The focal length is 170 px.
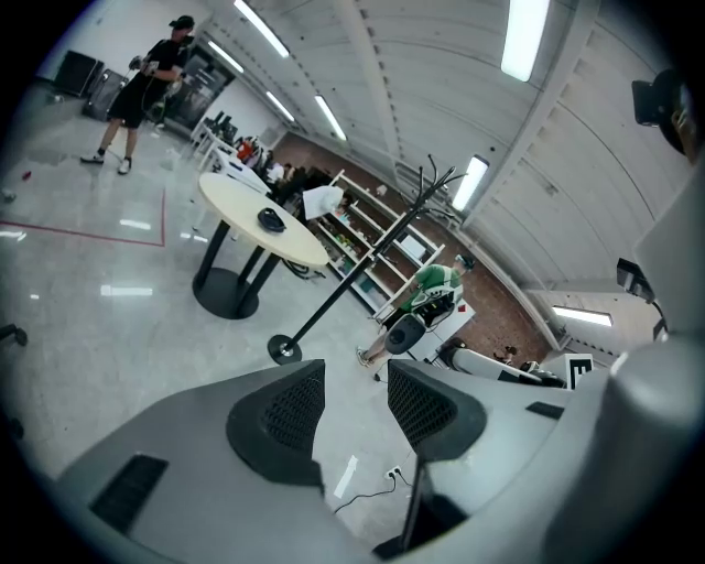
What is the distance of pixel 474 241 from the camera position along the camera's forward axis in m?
2.95

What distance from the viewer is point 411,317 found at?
1.42m

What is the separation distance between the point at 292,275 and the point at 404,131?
2.95m

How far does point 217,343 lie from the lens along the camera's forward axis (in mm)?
815

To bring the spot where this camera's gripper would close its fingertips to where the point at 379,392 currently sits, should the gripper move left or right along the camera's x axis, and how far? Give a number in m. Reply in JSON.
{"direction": "right", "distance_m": 0.248}

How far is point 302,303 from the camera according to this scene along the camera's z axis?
1.89 m

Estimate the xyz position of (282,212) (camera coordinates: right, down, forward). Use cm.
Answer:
(-62.9, -58.9, 132.1)

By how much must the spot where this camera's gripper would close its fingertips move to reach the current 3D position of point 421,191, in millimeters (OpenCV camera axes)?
(360, -547, 717)

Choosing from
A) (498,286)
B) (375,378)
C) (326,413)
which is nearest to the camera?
(326,413)

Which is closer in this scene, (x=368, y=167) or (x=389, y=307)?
(x=389, y=307)

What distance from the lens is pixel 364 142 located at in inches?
119.94

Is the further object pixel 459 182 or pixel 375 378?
pixel 459 182

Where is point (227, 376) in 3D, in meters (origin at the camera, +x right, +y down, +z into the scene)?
(-0.709, 0.537, 0.717)

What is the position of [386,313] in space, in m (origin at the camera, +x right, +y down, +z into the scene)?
(0.616, 0.668, 3.239)

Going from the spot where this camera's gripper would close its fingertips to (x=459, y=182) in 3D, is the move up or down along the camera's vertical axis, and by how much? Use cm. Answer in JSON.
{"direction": "up", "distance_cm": 167.7}

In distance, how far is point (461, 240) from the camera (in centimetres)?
318.7

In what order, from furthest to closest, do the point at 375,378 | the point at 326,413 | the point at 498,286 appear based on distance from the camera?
1. the point at 498,286
2. the point at 375,378
3. the point at 326,413

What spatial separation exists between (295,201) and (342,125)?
2.44 metres

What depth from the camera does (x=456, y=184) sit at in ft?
7.84

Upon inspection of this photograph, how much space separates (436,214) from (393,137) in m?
1.80

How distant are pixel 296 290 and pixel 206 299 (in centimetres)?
111.7

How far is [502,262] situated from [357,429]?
4.14m

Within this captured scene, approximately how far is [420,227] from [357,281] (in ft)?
6.30

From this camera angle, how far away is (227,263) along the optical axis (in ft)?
4.60

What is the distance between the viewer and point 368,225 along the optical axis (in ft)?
12.55

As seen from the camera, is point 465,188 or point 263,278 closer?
point 263,278

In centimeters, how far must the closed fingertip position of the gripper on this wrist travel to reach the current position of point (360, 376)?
174.1
